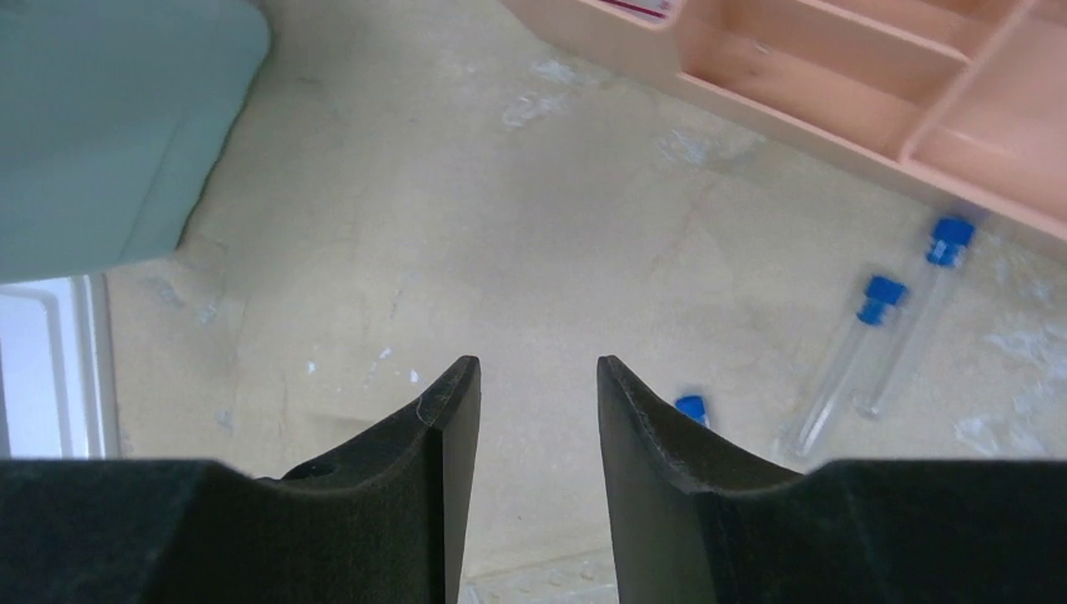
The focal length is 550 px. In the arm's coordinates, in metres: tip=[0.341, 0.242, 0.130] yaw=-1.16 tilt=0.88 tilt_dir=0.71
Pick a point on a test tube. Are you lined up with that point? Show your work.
Test tube: pixel (865, 339)
Going straight down, the gripper lands at: (625, 326)
Offset right in the picture ~ 0.102 m
Offset up in the picture ~ -0.002 m
Picture right, in the arm's axes = (cos(yaw), sin(yaw)) = (cos(-1.16), sin(-1.16)) = (0.399, -0.917)
Picture up, in the arm's axes = (-sin(yaw), cos(yaw)) = (0.917, 0.399)
Move = offset right * picture right + offset up * picture up = 0.102 * (0.399, -0.917) + (-0.002) * (0.917, 0.399) = (0.039, -0.094) m
New position = tip + move = (0.341, 0.242) + (0.039, -0.094) = (0.380, 0.148) m
Length of the move = sqrt(0.039**2 + (-0.094)**2) = 0.102 m
Lined up (within 0.02 m)? 0.102 >= 0.02, so no
